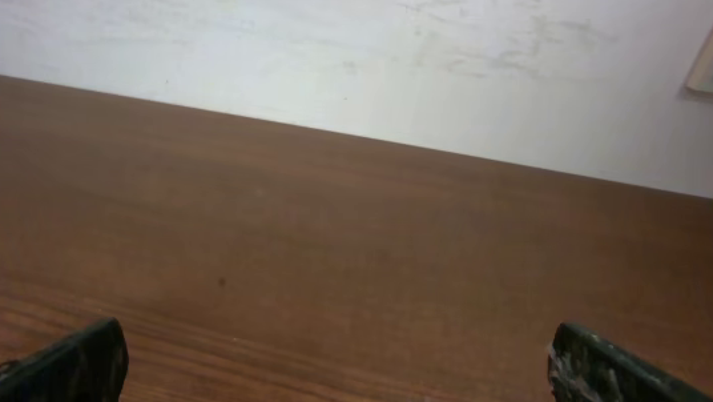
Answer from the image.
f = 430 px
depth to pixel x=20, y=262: 32 cm
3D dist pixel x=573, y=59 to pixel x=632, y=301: 31 cm
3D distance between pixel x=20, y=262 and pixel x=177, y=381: 17 cm
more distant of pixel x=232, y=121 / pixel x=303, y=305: pixel x=232, y=121
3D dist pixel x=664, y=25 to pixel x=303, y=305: 53 cm
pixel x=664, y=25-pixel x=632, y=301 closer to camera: pixel x=632, y=301
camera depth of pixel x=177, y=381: 26 cm
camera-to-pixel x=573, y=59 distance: 55 cm
